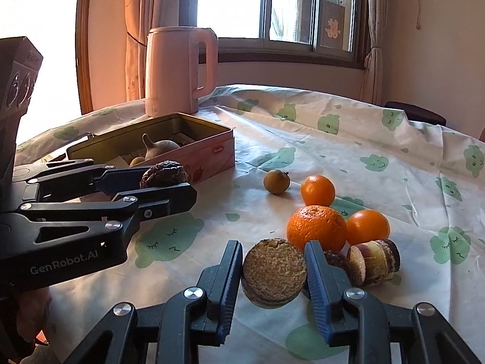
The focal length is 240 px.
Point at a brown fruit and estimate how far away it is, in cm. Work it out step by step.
Position in the image: (276, 182)
Endpoints: (264, 178), (289, 186)
Span in pixels = sqrt((289 - 264)^2 + (186 - 178)^2) = 26 px
True span ≈ 2.8 cm
Distance = focal length * true span / span in pixels = 240 * 2.8 / 26 = 25.8 cm
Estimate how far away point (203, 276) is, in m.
0.091
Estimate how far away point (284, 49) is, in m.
1.539
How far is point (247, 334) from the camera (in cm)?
12.3
